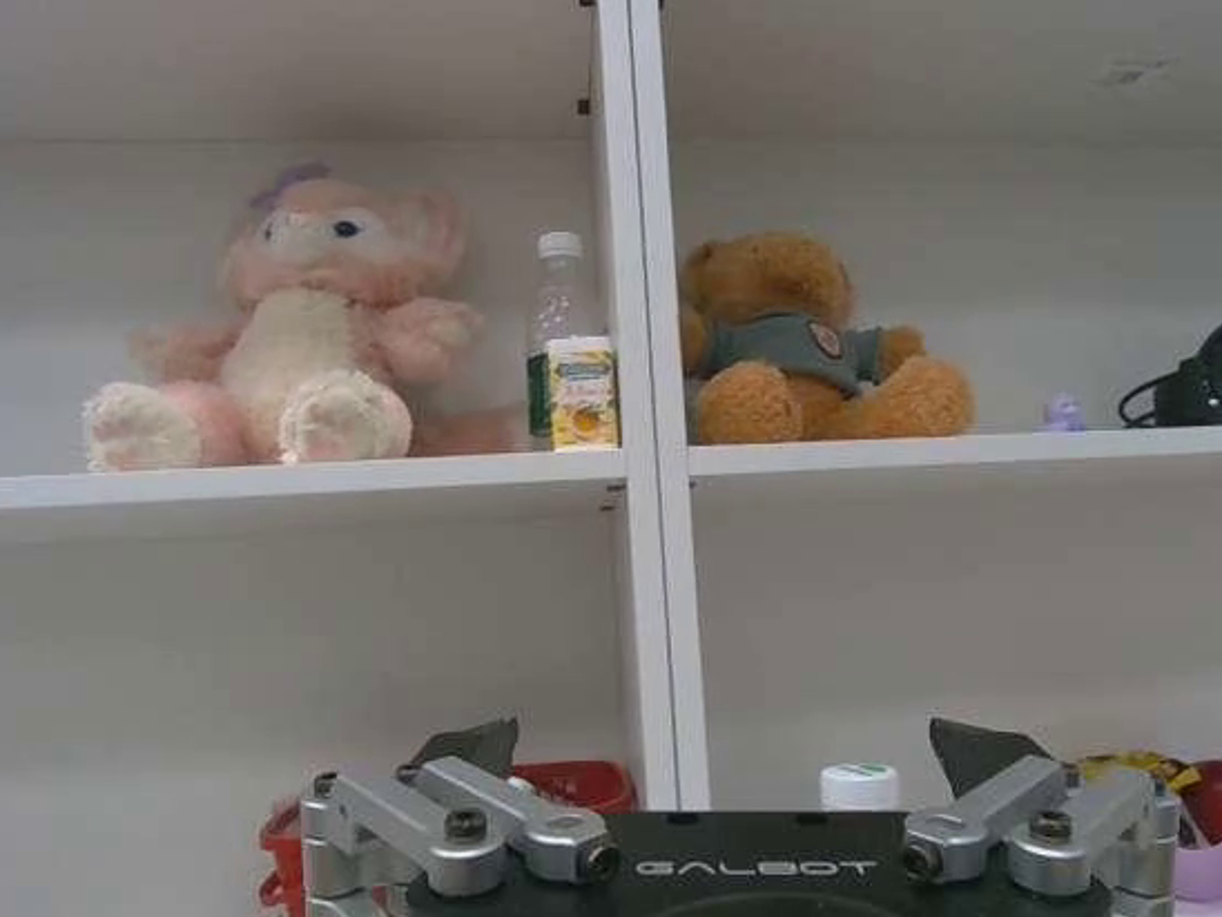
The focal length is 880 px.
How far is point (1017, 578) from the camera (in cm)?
82.2
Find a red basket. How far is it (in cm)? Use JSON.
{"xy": [587, 784], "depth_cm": 73.8}
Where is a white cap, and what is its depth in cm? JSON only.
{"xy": [855, 786], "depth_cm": 36.1}
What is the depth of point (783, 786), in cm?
78.4
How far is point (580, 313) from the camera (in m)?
0.641
